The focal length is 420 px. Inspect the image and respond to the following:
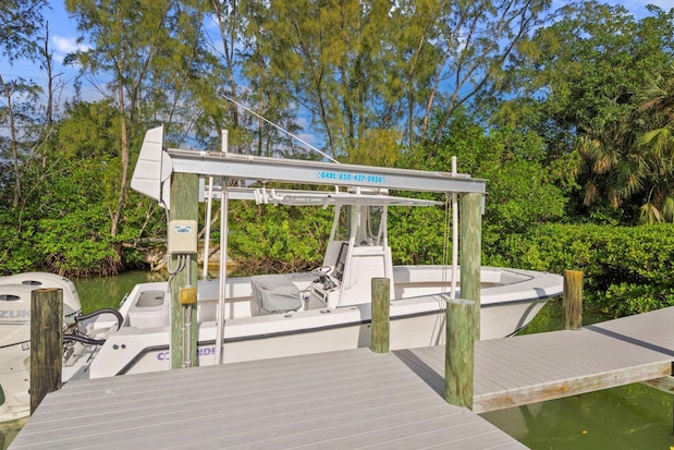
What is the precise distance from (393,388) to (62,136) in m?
13.0

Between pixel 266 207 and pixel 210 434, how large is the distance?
1098 cm

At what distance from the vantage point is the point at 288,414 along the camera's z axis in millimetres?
2679

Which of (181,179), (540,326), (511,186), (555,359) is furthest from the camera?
(511,186)

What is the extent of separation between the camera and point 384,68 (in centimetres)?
1308

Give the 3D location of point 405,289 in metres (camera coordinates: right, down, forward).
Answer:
(1.04, 0.97, 6.37)

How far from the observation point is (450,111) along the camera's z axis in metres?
13.4

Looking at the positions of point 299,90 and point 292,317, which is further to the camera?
point 299,90

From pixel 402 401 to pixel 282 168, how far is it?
6.52 ft

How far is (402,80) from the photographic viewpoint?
44.2 feet

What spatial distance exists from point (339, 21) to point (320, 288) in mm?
9849

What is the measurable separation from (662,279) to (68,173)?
15208 mm

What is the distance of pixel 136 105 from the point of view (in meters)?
13.7

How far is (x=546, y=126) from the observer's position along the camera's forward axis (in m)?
14.6

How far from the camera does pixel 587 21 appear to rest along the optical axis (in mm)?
14479

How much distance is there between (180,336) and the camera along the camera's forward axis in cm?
339

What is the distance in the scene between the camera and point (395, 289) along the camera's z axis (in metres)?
6.32

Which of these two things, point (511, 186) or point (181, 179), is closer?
point (181, 179)

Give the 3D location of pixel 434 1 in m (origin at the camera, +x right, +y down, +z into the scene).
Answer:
(2.91, -6.62, 12.50)

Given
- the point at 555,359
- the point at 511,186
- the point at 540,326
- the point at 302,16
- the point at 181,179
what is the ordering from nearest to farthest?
the point at 181,179 → the point at 555,359 → the point at 540,326 → the point at 511,186 → the point at 302,16

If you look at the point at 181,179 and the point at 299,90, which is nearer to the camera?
the point at 181,179

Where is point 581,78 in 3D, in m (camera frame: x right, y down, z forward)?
(7.67, -4.57, 13.24)

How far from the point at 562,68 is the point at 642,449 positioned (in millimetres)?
12754
